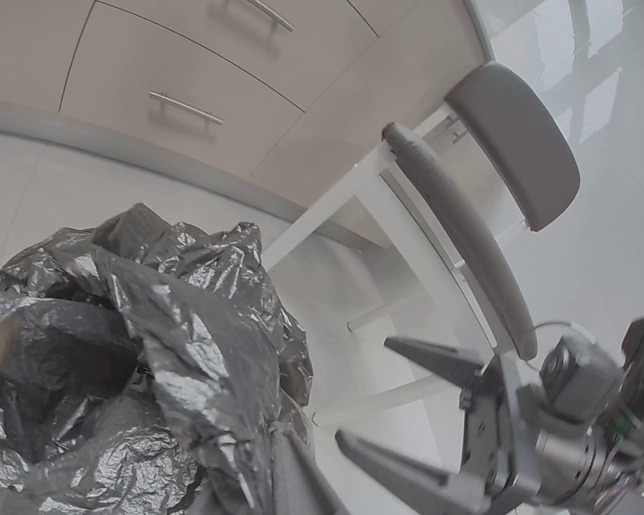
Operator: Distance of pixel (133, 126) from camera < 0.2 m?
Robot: No.
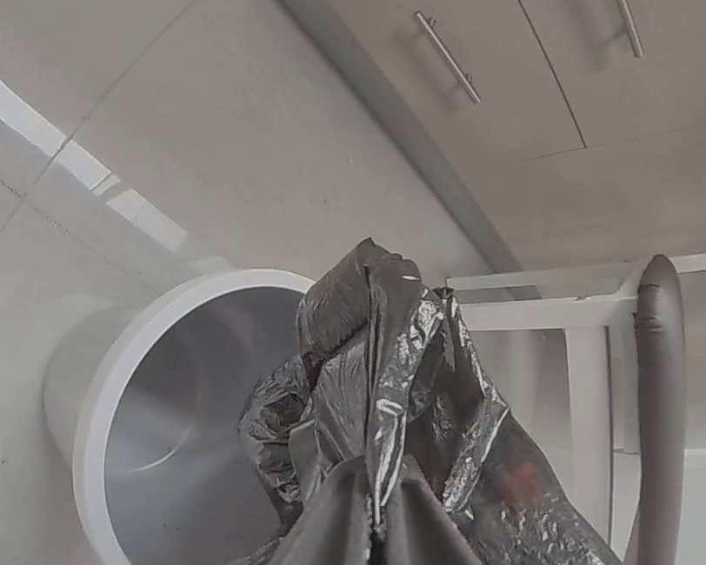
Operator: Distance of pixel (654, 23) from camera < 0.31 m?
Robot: No.
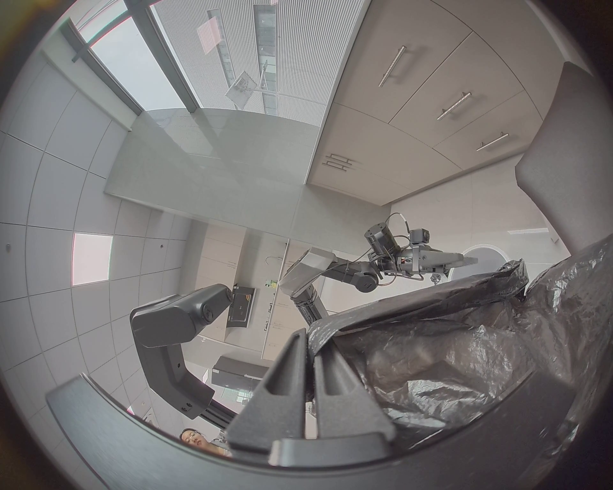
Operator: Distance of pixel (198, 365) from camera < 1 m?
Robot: No.
